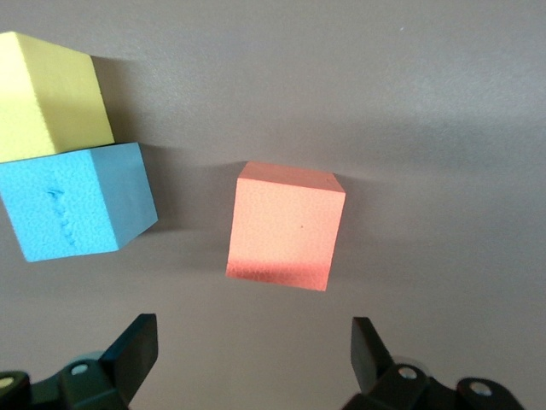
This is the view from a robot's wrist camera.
Prompt: Along the gripper's forward direction, how far do the fingertips have left to the matte orange foam cube (centimetres)? Round it. Reply in plain English.
Response: The remaining forward travel before the fingers are even with the matte orange foam cube is 2 cm.

Prompt: Is the yellow block located at column 52, row 106 inside 40 cm of the manipulator's finger tips? (yes/no)
Response: yes

Prompt: Depth to the light blue block located at column 78, row 202, please. Give it in centimetres. Round it. Reply in plain English.
Response: The light blue block located at column 78, row 202 sits 18 cm from the camera.

Prompt: How should I move — left/right, up/down — so the gripper aims at the matte orange foam cube (centimetres)? Round it. Reply in plain English.
Response: To center the matte orange foam cube on the tool axis, the gripper moves 2 cm to the right and 6 cm up.

Prompt: How far above or below the gripper's pointing line does the light blue block located at column 78, row 202 sit in the in-hand camera (centimetres)? Round it. Reply in plain English.
Response: In the eye-in-hand camera, the up/down gap between the gripper's aim and the light blue block located at column 78, row 202 is 6 cm up.

Prompt: need to line the fingers up with the light blue block located at column 78, row 202, which way, left or right? Reply in plain English.
Response: The light blue block located at column 78, row 202 lies to the gripper's left.

